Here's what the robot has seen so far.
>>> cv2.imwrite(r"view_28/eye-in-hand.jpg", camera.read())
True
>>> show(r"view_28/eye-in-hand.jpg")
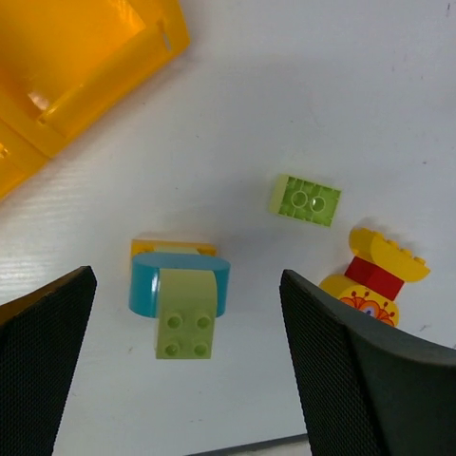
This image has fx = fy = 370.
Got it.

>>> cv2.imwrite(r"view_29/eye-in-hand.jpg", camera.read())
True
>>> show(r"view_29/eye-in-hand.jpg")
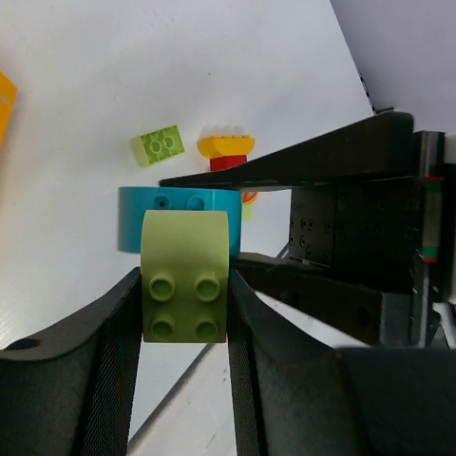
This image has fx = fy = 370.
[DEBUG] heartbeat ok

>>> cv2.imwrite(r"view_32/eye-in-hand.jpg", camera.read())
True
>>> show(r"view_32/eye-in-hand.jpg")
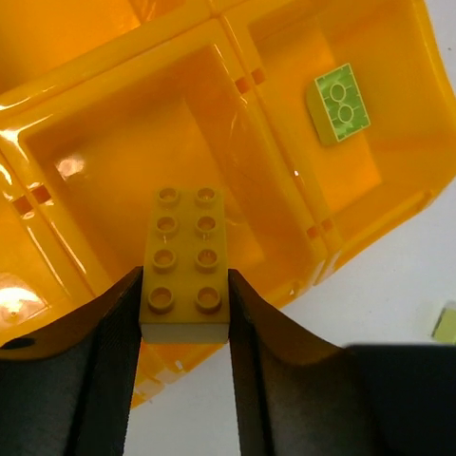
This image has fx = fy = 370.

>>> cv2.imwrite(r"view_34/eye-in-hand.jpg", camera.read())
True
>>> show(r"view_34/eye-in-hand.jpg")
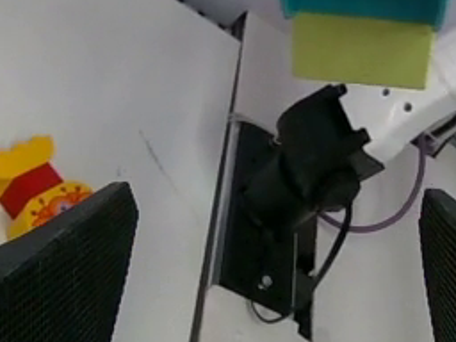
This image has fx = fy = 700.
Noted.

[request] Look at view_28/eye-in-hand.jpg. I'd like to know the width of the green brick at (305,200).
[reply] 30 millimeters
